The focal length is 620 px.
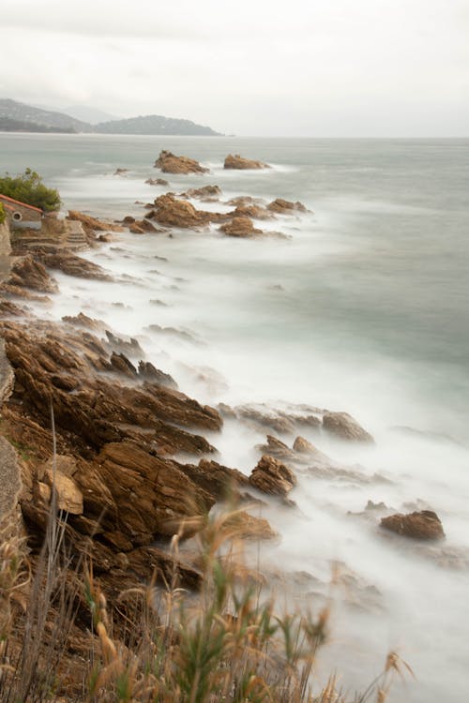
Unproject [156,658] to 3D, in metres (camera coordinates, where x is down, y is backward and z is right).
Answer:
(1.90, -3.85, -0.48)

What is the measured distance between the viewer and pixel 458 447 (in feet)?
57.2

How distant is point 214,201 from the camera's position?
6125 cm

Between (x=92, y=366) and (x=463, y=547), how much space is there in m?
10.8

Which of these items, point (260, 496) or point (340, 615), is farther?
point (260, 496)

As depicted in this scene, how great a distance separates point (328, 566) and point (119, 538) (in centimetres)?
419

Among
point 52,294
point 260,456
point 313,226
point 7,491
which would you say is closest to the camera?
point 7,491

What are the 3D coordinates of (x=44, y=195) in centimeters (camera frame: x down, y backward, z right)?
(-935, -3731, -1137)

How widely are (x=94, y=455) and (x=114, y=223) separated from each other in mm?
34631

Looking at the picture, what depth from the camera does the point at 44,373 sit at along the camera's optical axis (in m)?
14.9

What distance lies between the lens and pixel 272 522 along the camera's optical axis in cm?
1321

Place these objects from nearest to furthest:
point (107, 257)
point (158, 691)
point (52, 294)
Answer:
point (158, 691), point (52, 294), point (107, 257)

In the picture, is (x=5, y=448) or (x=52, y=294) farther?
(x=52, y=294)

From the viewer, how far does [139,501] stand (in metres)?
11.7

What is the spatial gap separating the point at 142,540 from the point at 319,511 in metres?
4.50

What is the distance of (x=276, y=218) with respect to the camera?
53.4m

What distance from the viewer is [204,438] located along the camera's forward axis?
15297mm

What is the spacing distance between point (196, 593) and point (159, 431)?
17.6 feet

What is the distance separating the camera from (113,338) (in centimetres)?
2120

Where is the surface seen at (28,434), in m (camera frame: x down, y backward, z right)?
(1.65, -12.38, -4.09)

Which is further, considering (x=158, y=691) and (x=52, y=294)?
(x=52, y=294)

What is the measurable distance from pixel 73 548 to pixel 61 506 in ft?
2.91

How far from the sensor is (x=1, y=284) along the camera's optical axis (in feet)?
78.3
